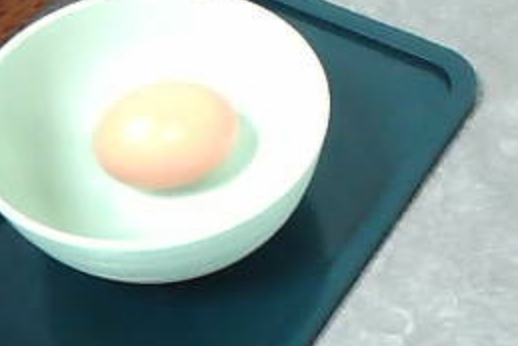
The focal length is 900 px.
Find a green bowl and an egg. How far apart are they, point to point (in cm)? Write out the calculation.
Green bowl: pixel (39, 101), depth: about 36.3 cm
Egg: pixel (167, 133), depth: about 36.7 cm
Gap in the image plane: about 5.1 cm
Depth gap = 36.7 - 36.3 = 0.4 cm
Total distance = sqrt(gap in the image plane^2 + depth gap^2) = sqrt(5.1^2 + 0.4^2) = 5.1 cm
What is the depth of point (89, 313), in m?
0.358
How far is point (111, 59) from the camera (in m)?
0.375
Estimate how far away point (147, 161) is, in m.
0.367
